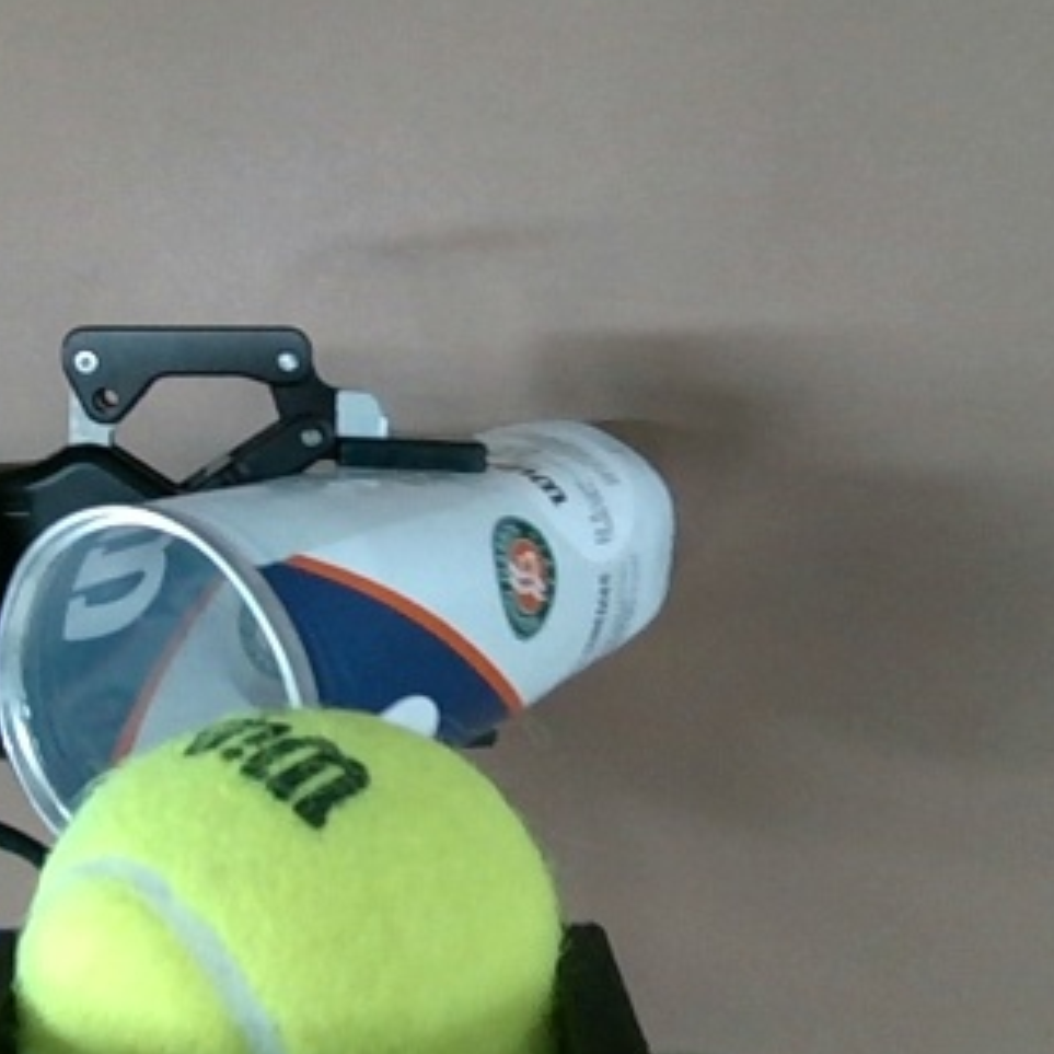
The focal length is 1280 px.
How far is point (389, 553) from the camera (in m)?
0.263
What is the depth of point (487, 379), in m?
0.416
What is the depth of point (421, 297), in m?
0.424
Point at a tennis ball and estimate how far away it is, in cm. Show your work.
Pixel: (293, 924)
Opposite edges: (21, 1004), (549, 1004)
Size in pixels = 549 - 21 = 528 px
Real size: about 5.4 cm
Distance = focal length * real size / size in pixels = 1280 * 5.4 / 528 = 13.1 cm
